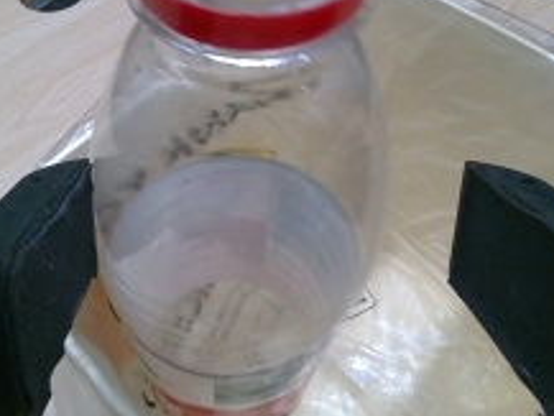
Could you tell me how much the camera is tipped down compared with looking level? 59 deg
